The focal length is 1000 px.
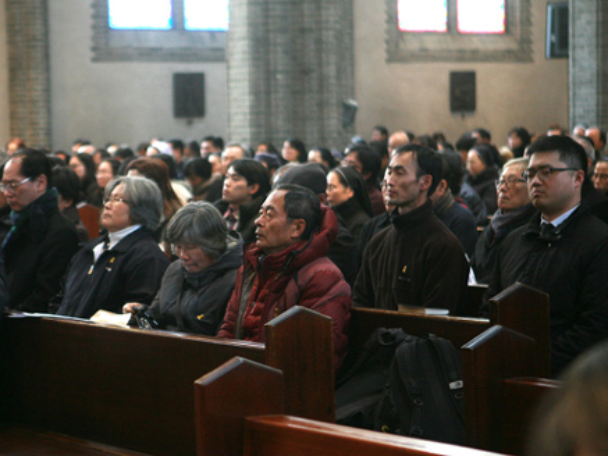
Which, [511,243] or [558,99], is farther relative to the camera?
[558,99]

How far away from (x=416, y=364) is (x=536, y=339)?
0.47m

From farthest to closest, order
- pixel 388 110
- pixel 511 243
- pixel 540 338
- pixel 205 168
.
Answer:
pixel 388 110
pixel 205 168
pixel 511 243
pixel 540 338

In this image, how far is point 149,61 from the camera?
72.5ft

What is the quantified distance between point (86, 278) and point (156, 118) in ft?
56.9

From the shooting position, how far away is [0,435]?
4.36m

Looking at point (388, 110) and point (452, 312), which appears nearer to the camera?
point (452, 312)

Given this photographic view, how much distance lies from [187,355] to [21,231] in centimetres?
245

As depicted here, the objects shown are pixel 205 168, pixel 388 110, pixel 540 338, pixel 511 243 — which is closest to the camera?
pixel 540 338

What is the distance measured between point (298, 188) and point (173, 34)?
60.0 feet

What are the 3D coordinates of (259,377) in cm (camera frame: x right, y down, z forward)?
(-13, 42, 282)

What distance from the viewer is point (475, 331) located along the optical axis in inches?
158

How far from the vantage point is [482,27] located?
77.6 feet

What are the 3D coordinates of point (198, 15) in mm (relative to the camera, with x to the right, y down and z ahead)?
(-2369, -4754, 22381)

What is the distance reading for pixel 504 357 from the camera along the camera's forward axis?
3.30 metres

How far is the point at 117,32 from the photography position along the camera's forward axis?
2193 cm

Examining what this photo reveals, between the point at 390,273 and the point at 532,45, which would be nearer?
the point at 390,273

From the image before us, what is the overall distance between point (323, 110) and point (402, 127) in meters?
7.71

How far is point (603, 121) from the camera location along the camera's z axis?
53.1ft

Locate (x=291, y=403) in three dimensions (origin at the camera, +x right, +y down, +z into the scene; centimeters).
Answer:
(-4, 60, 343)

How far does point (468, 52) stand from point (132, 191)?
19.1 metres

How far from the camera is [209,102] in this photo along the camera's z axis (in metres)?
22.4

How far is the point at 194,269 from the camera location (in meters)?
4.75
